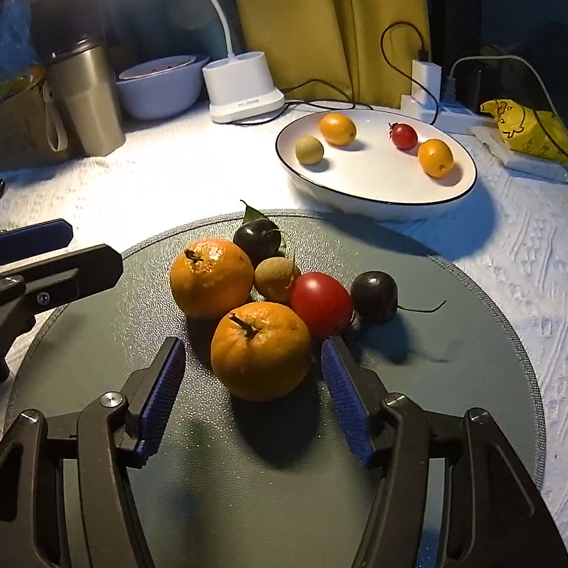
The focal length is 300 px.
If paper is unrolled rightward across the image from beyond both, which of the bigger orange at [213, 276] or the red tomato at [320, 299] vanishes under it second?
1. the red tomato
2. the bigger orange
1
To help someone find the red tomato at [320, 299], should I tell them to look right of the bigger orange at [213, 276] in the image?
1. no
2. yes
2
